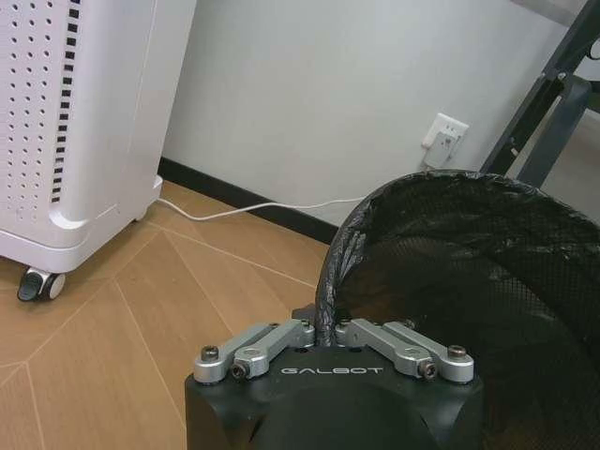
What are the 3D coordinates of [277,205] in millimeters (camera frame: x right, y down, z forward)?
(-65, -65, 982)

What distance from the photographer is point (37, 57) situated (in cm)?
39.0

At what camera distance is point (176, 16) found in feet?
1.784

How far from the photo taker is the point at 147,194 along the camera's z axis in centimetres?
72.2

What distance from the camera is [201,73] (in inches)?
35.04

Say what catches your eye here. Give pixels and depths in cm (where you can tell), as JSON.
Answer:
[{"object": "bin", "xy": [469, 281]}, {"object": "white cable", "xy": [244, 209]}, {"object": "socket", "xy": [444, 139], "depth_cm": 87.2}]

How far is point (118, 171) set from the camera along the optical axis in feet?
1.811

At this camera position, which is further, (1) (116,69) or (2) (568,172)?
(2) (568,172)

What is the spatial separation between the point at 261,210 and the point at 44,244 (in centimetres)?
58.2

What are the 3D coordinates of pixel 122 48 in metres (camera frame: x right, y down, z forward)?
(-0.212, -0.216, 0.433)

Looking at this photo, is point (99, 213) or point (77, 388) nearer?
point (77, 388)

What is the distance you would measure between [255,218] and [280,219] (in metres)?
0.070

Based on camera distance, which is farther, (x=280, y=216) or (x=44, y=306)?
(x=280, y=216)

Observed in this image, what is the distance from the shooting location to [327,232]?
1029 mm

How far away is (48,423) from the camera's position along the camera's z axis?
407 millimetres

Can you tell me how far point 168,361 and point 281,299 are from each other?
0.274 m

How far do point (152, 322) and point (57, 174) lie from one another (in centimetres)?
25.9

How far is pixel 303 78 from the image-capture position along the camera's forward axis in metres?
0.874
